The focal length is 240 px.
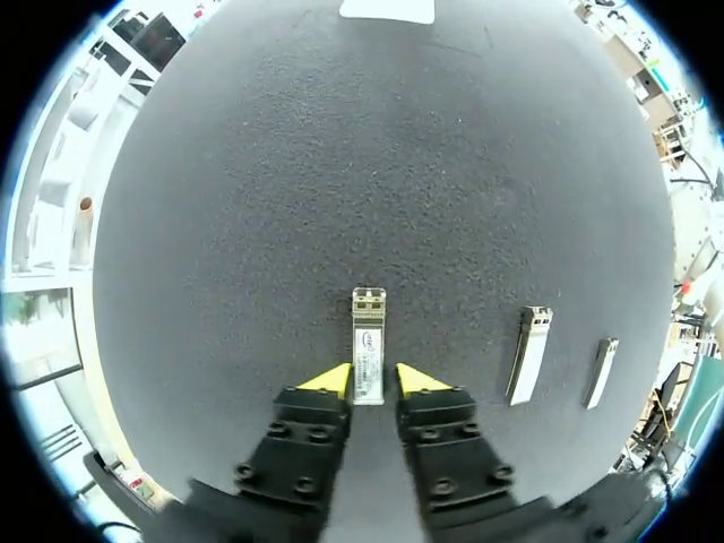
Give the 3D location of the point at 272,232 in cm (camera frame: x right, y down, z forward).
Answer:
(-4.9, -2.1, 10.6)

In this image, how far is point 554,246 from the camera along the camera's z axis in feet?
0.349

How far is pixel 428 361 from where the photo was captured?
0.106m

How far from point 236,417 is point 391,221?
0.463 ft

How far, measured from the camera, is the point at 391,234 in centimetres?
10.7

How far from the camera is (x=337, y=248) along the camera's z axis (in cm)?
10.6

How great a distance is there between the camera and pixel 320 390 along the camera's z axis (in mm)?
80

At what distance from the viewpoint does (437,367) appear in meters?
0.106

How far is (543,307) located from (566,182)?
3.27 inches

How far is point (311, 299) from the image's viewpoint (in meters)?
0.106

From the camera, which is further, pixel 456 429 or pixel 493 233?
pixel 493 233

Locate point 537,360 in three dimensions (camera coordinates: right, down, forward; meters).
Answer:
(0.088, 0.045, 0.099)

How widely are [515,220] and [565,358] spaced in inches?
3.64

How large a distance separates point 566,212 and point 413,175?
0.099m

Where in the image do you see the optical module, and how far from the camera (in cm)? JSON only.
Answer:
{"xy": [368, 339], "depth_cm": 10.0}

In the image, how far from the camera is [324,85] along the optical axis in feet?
0.350
